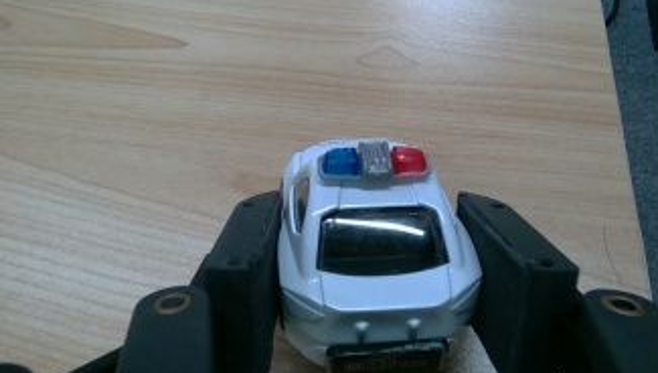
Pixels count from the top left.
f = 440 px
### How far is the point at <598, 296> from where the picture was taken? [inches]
about 2.6 inches

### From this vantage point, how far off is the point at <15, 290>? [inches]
about 4.6 inches

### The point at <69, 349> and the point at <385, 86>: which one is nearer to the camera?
the point at <69, 349>

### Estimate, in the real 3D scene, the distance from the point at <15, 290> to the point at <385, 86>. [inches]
about 5.0 inches

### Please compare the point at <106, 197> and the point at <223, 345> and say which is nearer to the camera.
the point at <223, 345>

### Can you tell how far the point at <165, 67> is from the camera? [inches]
about 6.2 inches

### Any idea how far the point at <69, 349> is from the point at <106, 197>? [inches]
about 1.7 inches

